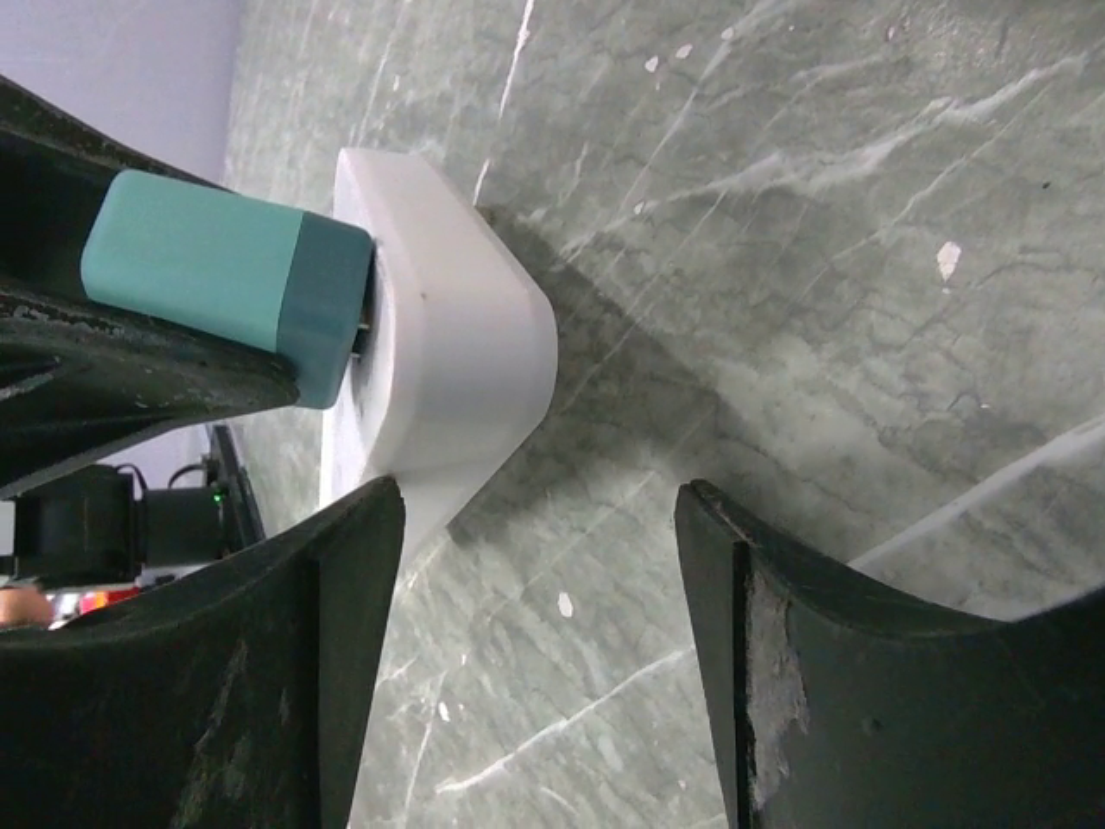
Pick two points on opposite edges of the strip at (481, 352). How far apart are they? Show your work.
True size: about 3.6 cm
Edge pixels: (367, 348), (557, 356)
Size in pixels = sqrt((557 - 367)^2 + (356 - 348)^2) = 190 px
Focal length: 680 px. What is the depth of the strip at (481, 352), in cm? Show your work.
Depth = focal length * true size / size in pixels = 680 * 3.6 / 190 = 12.9 cm
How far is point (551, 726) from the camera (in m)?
0.20
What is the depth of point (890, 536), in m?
0.12
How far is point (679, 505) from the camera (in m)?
0.15
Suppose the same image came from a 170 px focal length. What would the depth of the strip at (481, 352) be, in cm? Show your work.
Depth = focal length * true size / size in pixels = 170 * 3.6 / 190 = 3.2 cm
